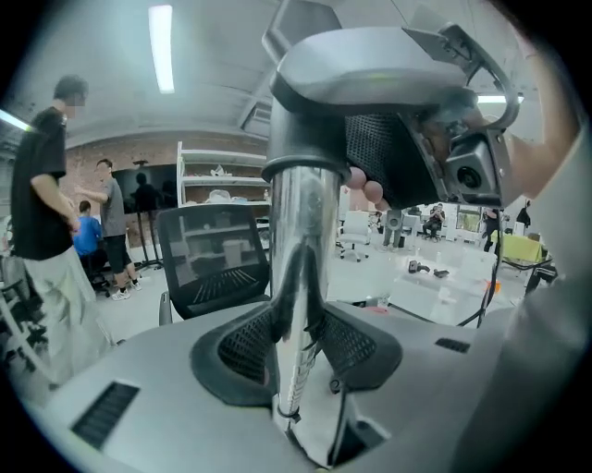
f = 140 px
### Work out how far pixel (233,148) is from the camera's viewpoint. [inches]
107.0 in

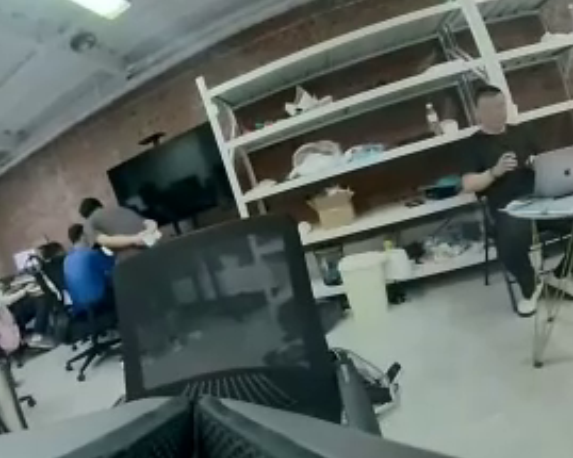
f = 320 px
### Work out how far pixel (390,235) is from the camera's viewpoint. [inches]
117.8 in

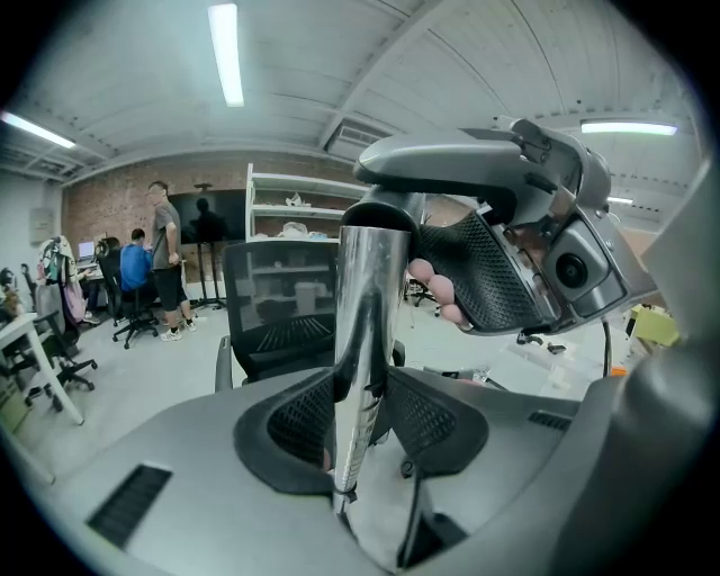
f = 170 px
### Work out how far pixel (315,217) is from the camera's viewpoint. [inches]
116.6 in

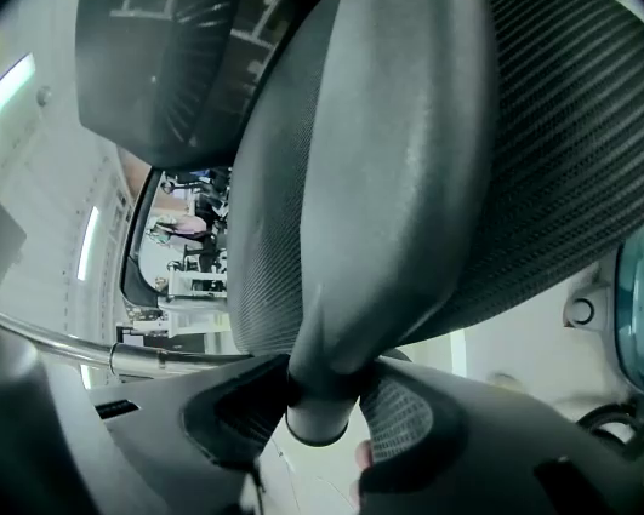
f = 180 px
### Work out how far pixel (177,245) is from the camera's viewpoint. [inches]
70.1 in

